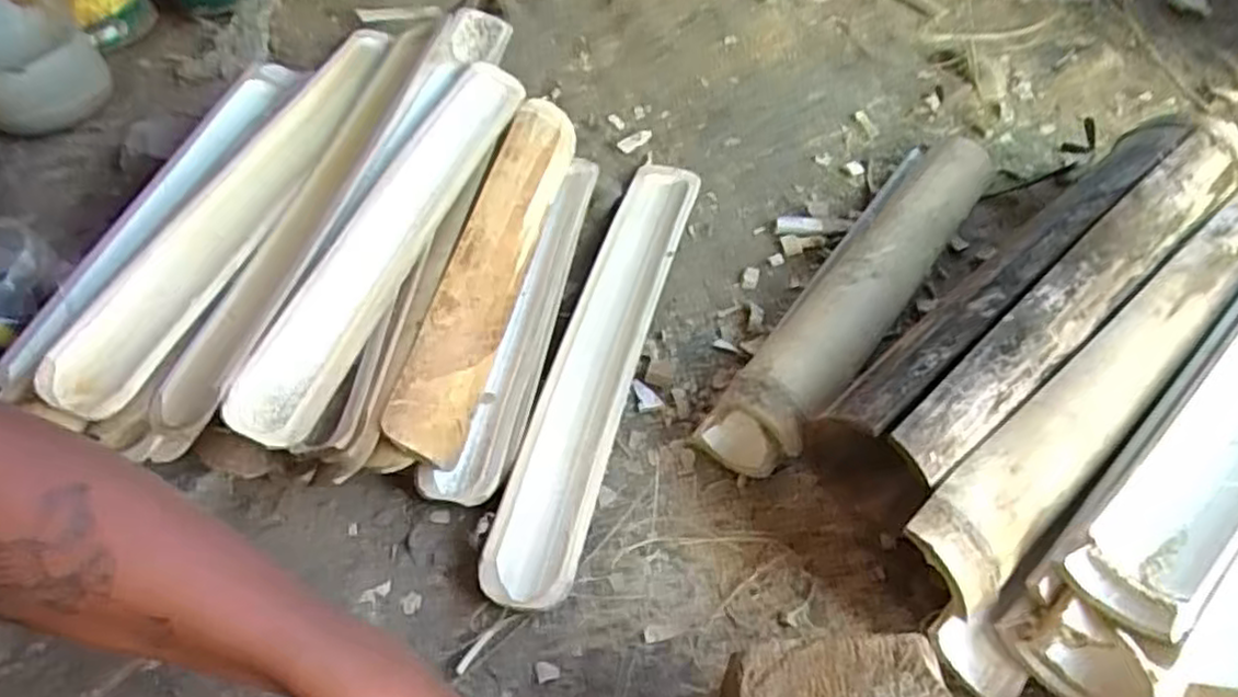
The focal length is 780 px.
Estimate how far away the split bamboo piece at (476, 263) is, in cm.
67.5
